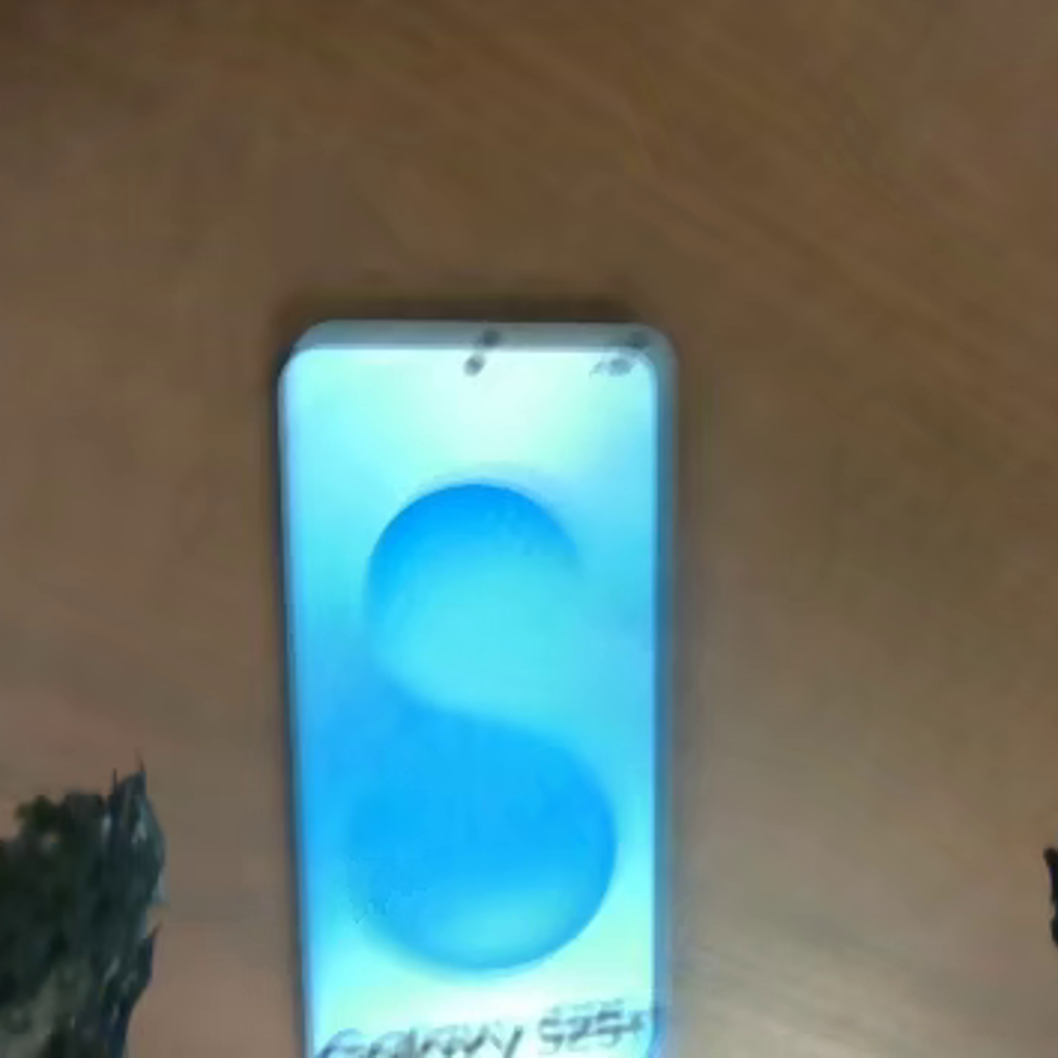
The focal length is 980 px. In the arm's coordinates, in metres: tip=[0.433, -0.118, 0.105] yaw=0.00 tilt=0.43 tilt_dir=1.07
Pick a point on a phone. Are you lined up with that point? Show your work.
Phone: pixel (476, 434)
Going straight down, the gripper lands at: (513, 647)
Gap right in the image ~ -0.007 m
Gap up in the image ~ 0.043 m
Image right, in the arm's axes = (cos(yaw), sin(yaw)) = (cos(0.00), sin(0.00)) = (1.000, 0.000)
Image up, in the arm's axes = (-sin(yaw), cos(yaw)) = (0.000, 1.000)
Move = gap right * image right + gap up * image up = -0.007 * (1.000, 0.000) + 0.043 * (0.000, 1.000) = (-0.007, 0.043) m
Goal = tip + move = (0.433, -0.118) + (-0.007, 0.043) = (0.426, -0.075) m
Length of the move = sqrt((-0.007)**2 + 0.043**2) = 0.044 m
Lined up (within 0.02 m)? 0.044 >= 0.02, so no
